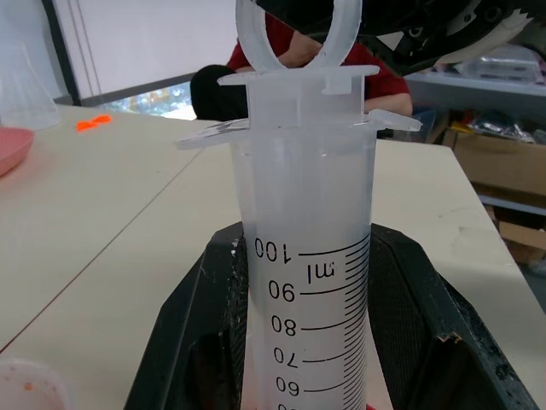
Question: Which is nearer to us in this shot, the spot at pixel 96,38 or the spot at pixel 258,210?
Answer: spot at pixel 258,210

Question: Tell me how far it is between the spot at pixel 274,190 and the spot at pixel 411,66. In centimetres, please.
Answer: 11.2

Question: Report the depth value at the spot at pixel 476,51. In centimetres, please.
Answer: 14.5

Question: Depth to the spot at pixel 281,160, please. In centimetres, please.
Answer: 7.4

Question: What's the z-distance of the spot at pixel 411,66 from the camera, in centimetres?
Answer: 14.8

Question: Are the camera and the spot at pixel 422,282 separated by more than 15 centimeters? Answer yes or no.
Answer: no

